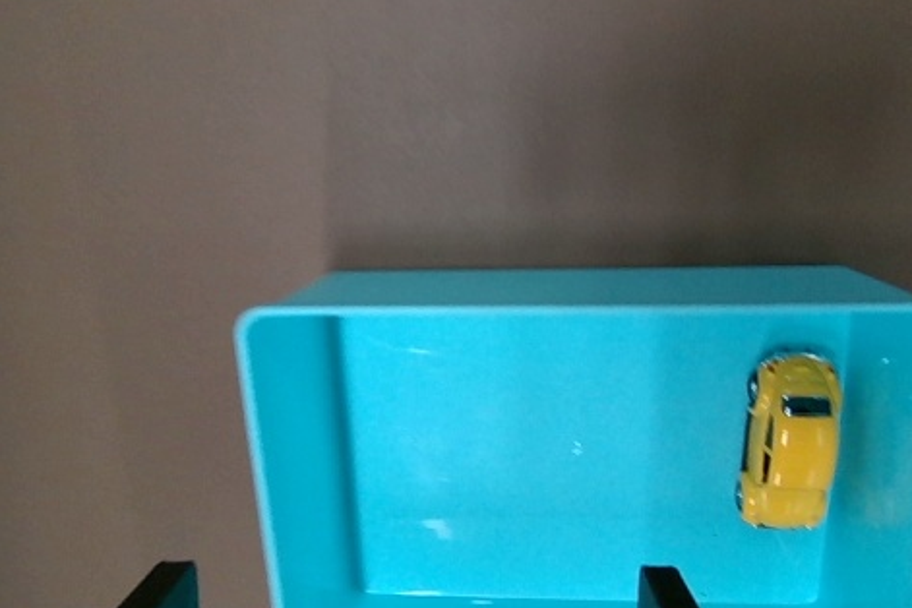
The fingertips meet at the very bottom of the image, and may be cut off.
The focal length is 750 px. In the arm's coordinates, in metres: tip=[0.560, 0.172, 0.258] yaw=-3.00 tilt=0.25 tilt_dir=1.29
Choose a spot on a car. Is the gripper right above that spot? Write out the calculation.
Car: pixel (787, 473)
Going straight down, the gripper lands at: (500, 256)
Offset right in the picture ~ 0.156 m
Offset up in the picture ~ -0.108 m
Picture right, in the arm's axes = (cos(yaw), sin(yaw)) = (cos(-3.00), sin(-3.00)) = (-0.990, -0.141)
Picture up, in the arm's axes = (-sin(yaw), cos(yaw)) = (0.141, -0.990)
Move = offset right * picture right + offset up * picture up = 0.156 * (-0.990, -0.141) + (-0.108) * (0.141, -0.990) = (-0.170, 0.085) m
New position = tip + move = (0.560, 0.172) + (-0.170, 0.085) = (0.390, 0.257) m
Length of the move = sqrt((-0.170)**2 + 0.085**2) = 0.190 m
Lined up (within 0.02 m)? 0.190 >= 0.02, so no
